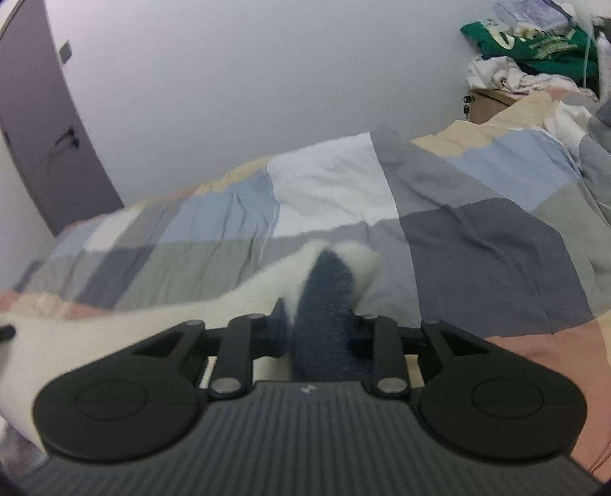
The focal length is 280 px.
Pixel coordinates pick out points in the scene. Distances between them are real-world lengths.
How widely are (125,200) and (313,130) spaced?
3.402 ft

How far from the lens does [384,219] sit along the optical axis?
1.019 ft

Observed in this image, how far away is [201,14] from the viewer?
70.5 cm

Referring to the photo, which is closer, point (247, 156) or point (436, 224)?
point (436, 224)

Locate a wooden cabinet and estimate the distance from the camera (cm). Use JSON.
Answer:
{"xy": [493, 99], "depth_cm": 63.5}

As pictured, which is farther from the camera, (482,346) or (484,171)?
(484,171)

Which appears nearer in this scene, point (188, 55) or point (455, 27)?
point (455, 27)

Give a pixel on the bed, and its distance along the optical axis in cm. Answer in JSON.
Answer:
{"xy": [477, 237], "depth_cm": 24.0}

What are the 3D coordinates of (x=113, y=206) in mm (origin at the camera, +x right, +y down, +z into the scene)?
(-1090, -189, 1263)

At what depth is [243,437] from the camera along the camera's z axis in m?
0.041

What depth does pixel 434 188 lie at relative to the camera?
30.0cm

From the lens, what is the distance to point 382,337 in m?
0.082

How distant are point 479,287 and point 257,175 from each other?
1.325 feet

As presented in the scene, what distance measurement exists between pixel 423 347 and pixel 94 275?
2.125 ft

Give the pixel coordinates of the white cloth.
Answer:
(172, 321)

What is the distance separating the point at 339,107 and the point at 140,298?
854 millimetres

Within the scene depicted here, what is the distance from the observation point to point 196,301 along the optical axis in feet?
1.044

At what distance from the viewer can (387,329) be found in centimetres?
8.8

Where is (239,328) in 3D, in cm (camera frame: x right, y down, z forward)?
(-2.3, 2.8, 8.5)

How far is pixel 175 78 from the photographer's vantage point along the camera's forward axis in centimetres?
86.6
